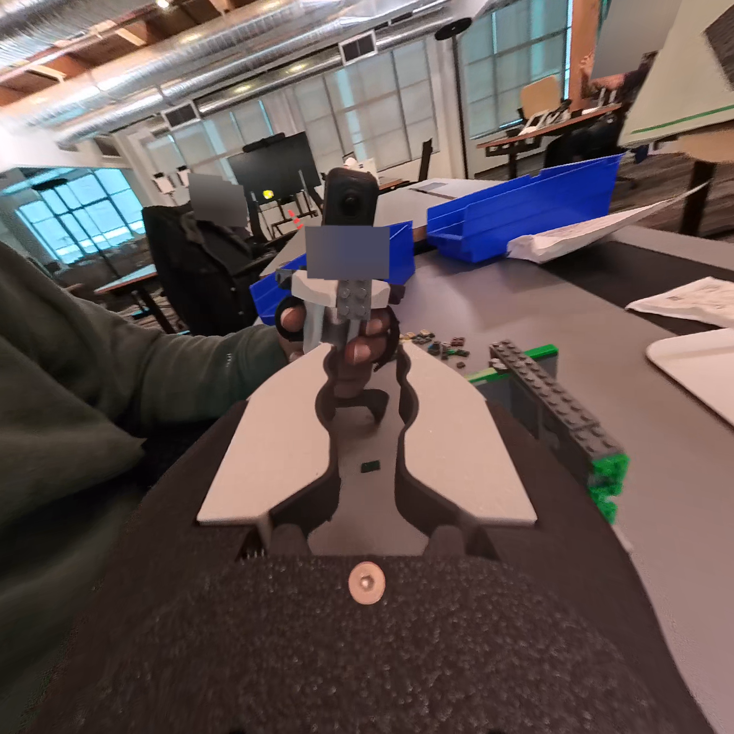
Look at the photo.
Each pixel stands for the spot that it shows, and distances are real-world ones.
point-to-point distance point 459,371–point 549,216:
0.410 meters
depth reading for point 15,302:
0.285 meters
point 547,133 z-depth:
2.549 meters
estimated 3D distance, point 547,133 to point 15,302:
3.457 meters
point 563,462 camera depth:
0.175 meters
